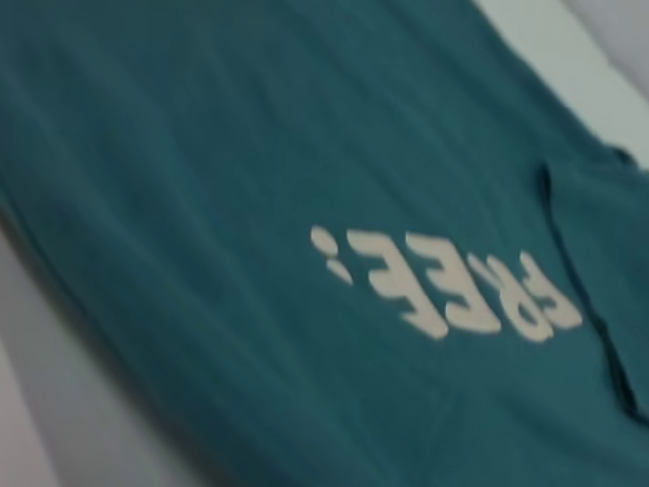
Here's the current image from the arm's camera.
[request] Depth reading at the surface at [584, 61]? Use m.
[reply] 0.86
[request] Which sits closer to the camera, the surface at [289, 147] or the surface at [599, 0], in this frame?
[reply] surface at [289, 147]
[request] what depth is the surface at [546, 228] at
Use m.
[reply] 0.50
